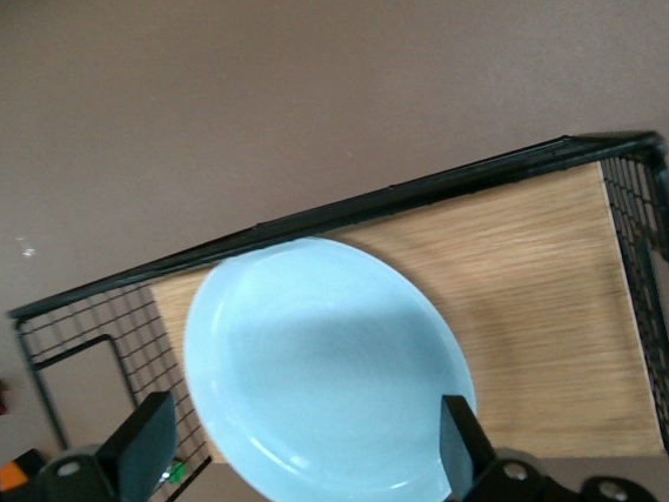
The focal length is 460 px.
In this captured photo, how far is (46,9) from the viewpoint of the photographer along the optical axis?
511mm

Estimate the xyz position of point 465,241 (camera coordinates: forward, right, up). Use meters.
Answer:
(0.228, 0.066, 0.005)

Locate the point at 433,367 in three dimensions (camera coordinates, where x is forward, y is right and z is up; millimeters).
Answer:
(233, 51, -60)

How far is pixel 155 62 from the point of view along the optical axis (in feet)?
1.541

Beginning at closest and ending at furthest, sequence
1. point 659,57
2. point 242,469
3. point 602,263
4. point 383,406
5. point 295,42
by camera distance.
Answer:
point 602,263, point 383,406, point 242,469, point 659,57, point 295,42

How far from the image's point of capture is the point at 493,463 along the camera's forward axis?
0.109 m

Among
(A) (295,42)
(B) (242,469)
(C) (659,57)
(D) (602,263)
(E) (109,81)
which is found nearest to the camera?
(D) (602,263)

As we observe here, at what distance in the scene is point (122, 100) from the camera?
49.9cm

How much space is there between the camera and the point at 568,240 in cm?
20.9

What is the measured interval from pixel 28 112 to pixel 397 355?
1.869 feet

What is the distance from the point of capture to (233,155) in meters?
0.459

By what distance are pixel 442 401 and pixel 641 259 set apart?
0.437 feet

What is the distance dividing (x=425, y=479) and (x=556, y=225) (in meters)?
0.146

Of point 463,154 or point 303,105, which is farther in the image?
point 303,105

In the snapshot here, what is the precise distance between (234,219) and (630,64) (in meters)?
0.368

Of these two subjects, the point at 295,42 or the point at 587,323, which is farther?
the point at 295,42

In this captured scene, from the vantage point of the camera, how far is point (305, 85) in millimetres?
412

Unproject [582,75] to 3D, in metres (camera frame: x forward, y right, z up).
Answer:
(0.326, 0.182, 0.129)

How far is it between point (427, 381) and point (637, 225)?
0.123 m

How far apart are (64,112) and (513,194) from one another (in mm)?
538

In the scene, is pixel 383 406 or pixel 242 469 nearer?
pixel 383 406

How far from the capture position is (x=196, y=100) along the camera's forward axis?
0.461 metres

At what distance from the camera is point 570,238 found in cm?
20.8
